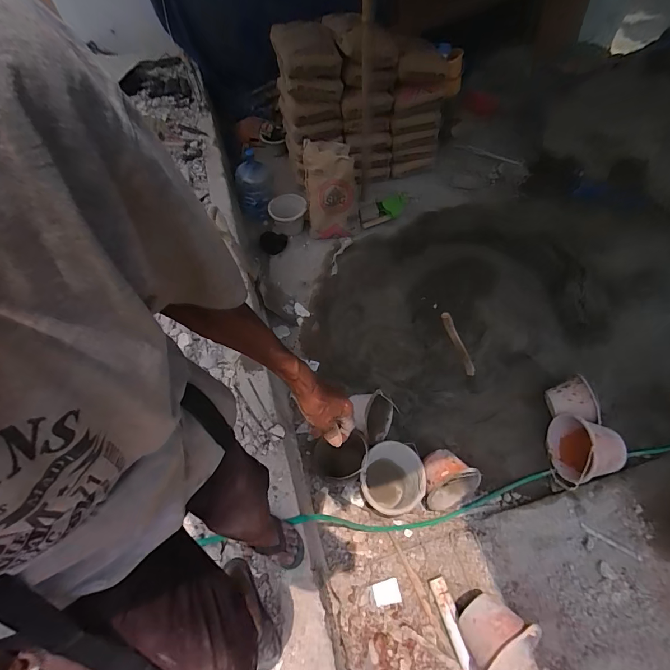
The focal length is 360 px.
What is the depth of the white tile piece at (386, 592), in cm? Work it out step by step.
Opposite edges: (373, 596), (399, 589)
Physical size: about 10.7 cm
Size in pixels = sqrt((399 - 373)^2 + (596 - 589)^2) = 27 px
Depth = focal length * physical size / size in pixels = 360 * 10.7 / 27 = 142.7 cm
